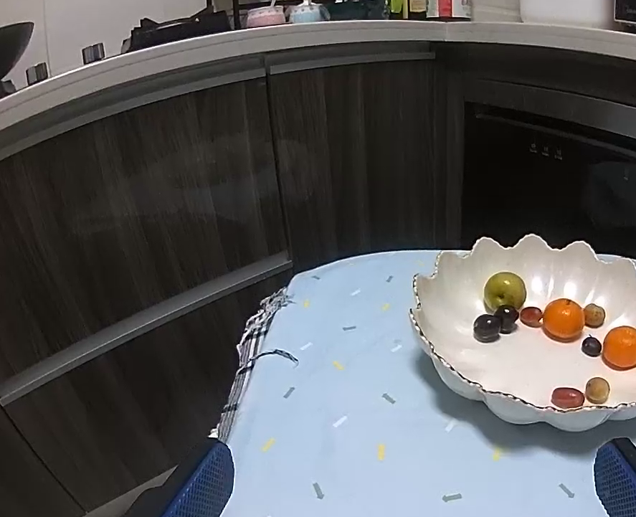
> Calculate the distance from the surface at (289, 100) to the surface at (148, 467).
0.712 m
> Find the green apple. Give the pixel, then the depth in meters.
(505, 291), 0.435 m
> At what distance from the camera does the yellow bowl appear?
not in frame
